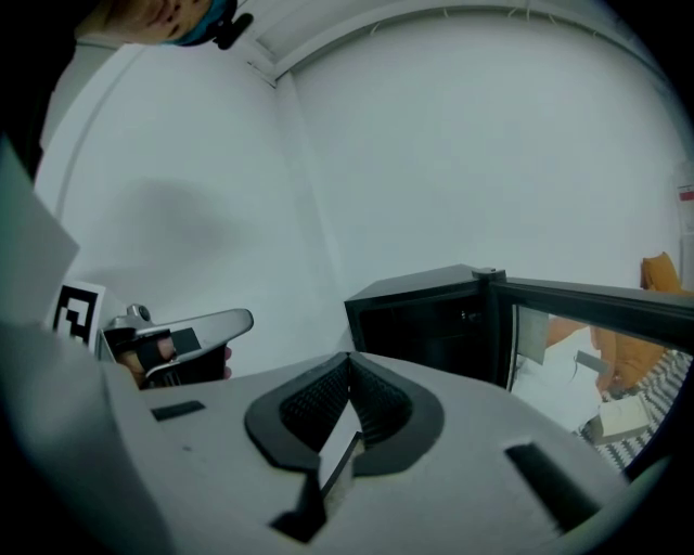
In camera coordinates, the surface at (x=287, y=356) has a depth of 62.9 cm.
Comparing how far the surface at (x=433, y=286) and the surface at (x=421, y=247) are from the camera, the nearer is the surface at (x=433, y=286).
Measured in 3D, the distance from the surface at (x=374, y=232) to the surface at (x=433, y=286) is 44.4 cm.
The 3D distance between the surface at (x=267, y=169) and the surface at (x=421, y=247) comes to 86.2 cm.
